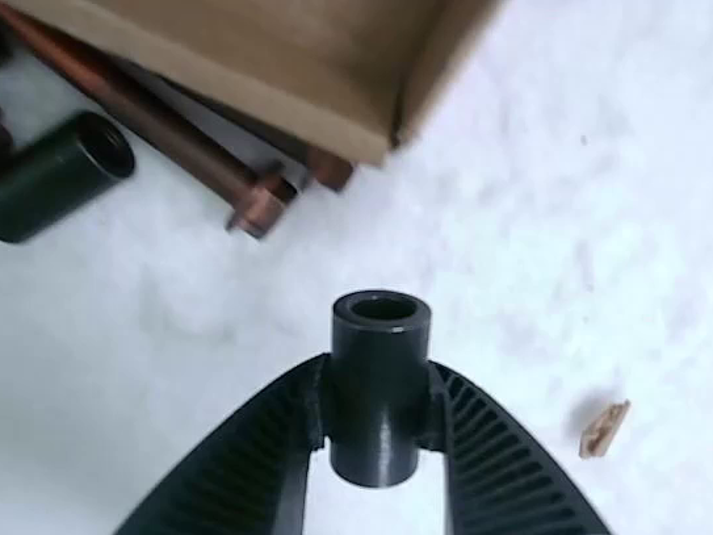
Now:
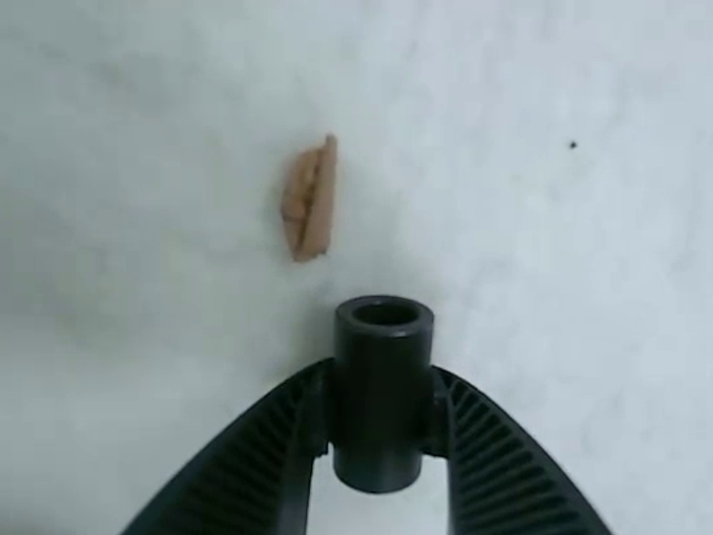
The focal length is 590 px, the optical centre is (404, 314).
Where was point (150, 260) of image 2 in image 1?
hidden
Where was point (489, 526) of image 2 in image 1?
on the gripper
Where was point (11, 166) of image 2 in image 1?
hidden
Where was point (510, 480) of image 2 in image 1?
on the gripper
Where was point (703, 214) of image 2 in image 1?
out of view
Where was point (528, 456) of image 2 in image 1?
on the gripper
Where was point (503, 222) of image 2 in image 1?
out of view
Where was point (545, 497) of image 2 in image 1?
on the gripper
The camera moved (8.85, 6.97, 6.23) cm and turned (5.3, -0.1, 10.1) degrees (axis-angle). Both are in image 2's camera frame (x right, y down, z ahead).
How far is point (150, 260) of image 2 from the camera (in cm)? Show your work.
Same point in image 1: hidden, so can't triangulate
Depth by eye ≈ 11.3 cm
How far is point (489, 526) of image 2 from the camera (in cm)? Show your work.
Same point in image 1: it moves with the camera, so can't triangulate
Depth by eye ≈ 8.6 cm
